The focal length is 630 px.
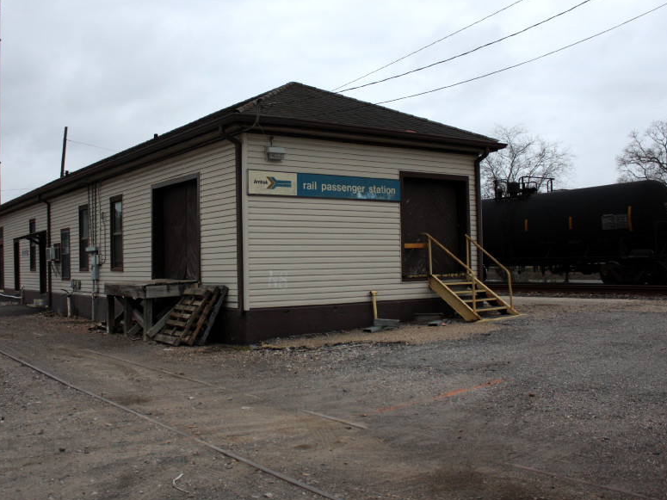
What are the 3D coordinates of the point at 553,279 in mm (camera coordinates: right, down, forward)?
(12163, 1615, 35800)

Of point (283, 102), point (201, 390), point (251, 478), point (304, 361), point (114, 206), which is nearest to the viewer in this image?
point (251, 478)

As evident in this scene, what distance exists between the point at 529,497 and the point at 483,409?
2.25 meters

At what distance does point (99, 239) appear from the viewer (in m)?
16.7

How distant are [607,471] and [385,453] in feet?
5.24

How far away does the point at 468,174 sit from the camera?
1455cm

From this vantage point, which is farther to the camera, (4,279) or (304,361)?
(4,279)

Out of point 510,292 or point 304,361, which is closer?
point 304,361

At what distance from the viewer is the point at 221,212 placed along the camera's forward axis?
11.6 m

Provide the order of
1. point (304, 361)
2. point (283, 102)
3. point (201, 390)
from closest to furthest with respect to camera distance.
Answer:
point (201, 390)
point (304, 361)
point (283, 102)

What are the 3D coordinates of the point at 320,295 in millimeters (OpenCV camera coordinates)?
(-249, 853, 11836)

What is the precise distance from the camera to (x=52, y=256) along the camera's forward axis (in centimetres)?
1975

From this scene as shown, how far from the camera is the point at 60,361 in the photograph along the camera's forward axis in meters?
9.95

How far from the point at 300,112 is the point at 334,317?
3993 mm

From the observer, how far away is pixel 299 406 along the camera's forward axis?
22.0 feet

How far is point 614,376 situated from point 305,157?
657 centimetres

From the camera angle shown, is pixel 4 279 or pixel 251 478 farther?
pixel 4 279

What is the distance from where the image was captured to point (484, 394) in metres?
6.87

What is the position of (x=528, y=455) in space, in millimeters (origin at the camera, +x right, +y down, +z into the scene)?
(1486, 1577, 4943)

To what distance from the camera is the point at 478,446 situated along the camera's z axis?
522 cm

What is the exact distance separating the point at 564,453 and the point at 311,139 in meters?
8.10

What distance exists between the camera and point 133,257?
1490 centimetres

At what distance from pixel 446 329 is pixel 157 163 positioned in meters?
7.21
